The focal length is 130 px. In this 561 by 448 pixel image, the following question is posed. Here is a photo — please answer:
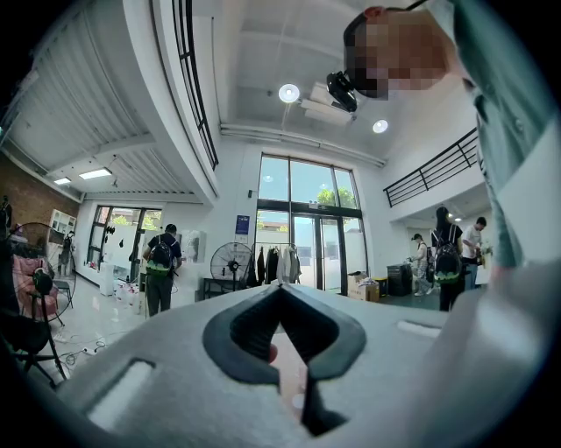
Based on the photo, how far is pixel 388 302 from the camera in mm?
2314

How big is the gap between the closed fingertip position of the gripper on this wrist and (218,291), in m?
3.000

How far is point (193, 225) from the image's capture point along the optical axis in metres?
2.763

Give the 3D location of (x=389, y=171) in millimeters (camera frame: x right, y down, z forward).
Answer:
(4332, -1938, 4088)

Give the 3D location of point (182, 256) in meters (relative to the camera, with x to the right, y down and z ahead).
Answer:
(-1.927, 0.718, 2.237)

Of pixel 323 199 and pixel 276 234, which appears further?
pixel 323 199

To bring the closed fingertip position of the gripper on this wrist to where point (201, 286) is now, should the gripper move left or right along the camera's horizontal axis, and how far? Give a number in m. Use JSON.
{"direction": "left", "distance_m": 1.521}

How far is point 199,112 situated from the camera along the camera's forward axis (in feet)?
5.855

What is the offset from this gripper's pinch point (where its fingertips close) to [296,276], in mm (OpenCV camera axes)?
(369, 1139, 2589)

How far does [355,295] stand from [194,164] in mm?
4427

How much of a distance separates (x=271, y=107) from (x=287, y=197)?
3.053m

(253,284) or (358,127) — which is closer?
(253,284)

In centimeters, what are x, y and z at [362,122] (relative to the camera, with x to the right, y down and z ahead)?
(306.1, -362.7, 368.2)

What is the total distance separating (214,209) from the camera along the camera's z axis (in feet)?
9.708

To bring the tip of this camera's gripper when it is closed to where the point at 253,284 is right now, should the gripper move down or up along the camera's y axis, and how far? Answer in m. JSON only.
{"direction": "down", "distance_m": 1.269}

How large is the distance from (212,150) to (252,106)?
2.212m

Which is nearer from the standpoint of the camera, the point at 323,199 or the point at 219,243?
the point at 219,243

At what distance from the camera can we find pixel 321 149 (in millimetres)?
4079

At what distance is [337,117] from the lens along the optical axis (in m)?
3.081

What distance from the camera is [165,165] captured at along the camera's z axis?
71.33 inches

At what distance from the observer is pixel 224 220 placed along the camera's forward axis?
9.650ft

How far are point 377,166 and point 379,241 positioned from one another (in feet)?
10.580

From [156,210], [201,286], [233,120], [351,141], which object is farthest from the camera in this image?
[351,141]

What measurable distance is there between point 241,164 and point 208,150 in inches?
40.36

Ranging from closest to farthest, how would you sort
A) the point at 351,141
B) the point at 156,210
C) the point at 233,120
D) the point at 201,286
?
the point at 201,286, the point at 156,210, the point at 233,120, the point at 351,141

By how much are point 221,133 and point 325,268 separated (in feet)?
16.340

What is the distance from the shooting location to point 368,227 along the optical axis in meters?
3.744
